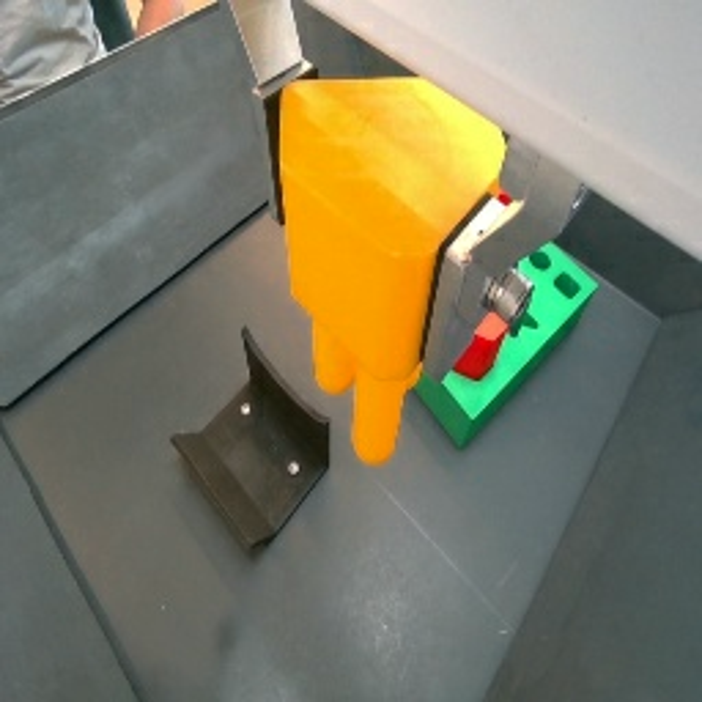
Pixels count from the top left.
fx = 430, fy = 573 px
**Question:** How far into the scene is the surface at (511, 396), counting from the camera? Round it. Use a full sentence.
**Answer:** The z-distance from the camera to the surface at (511, 396) is 19 inches.

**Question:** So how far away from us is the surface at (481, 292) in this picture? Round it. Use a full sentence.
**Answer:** The distance between the camera and the surface at (481, 292) comes out to 4 inches.

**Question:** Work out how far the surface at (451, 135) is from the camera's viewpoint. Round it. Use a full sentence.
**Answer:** The surface at (451, 135) is at a depth of 5 inches.

